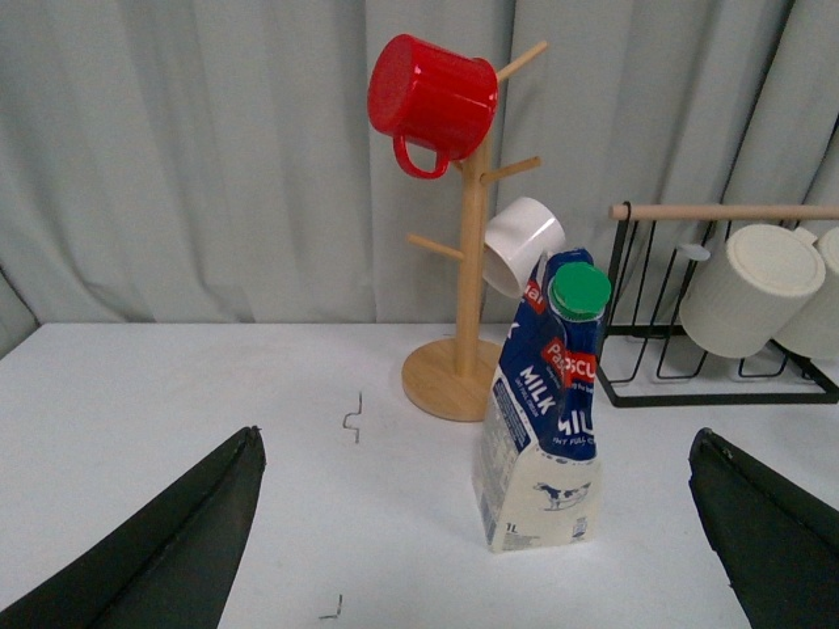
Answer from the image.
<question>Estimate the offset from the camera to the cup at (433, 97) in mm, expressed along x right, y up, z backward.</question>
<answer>(9, 149, -345)</answer>
